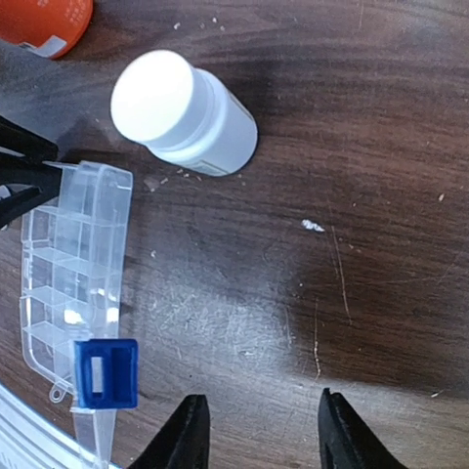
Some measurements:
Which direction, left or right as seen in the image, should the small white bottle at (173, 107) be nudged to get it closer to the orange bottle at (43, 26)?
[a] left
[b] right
[a] left
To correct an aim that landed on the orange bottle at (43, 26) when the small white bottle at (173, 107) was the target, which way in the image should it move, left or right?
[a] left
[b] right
[b] right
